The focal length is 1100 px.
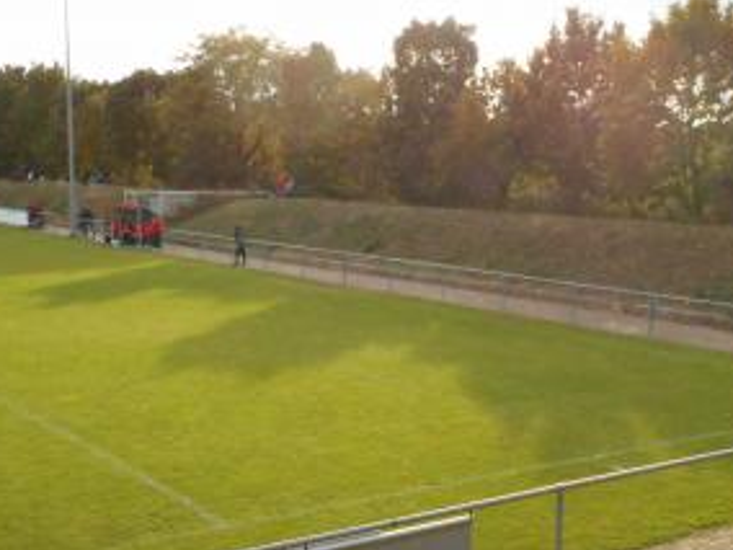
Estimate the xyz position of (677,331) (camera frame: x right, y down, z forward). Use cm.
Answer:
(696, 127, 2415)

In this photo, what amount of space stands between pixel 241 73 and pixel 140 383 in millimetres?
54654

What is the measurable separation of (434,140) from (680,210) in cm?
1499

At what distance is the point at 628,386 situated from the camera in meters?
18.3

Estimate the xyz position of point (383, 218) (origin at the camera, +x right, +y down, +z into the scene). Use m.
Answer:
(0.71, -2.29, 44.93)

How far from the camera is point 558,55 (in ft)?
145

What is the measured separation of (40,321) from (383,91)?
32.9 metres

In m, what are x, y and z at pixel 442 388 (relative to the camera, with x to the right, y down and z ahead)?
(1.24, 1.85, 17.87)

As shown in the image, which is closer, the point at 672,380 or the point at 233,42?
the point at 672,380

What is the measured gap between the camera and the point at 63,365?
1979cm

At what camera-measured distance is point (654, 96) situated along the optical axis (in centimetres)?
3947

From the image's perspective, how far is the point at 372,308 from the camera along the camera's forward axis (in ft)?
90.3

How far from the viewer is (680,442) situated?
1460 centimetres

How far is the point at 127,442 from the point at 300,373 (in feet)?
16.4

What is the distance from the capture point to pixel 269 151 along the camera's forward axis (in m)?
66.8

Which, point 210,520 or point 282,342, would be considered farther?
point 282,342

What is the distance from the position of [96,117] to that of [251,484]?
71702 mm

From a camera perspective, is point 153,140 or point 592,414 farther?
point 153,140

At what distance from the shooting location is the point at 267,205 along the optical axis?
53.0 meters

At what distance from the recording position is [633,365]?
66.1 feet

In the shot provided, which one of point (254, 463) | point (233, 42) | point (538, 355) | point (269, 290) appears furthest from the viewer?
point (233, 42)

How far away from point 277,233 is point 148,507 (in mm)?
37223

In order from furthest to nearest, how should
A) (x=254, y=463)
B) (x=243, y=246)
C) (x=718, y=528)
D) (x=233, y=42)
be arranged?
(x=233, y=42), (x=243, y=246), (x=254, y=463), (x=718, y=528)
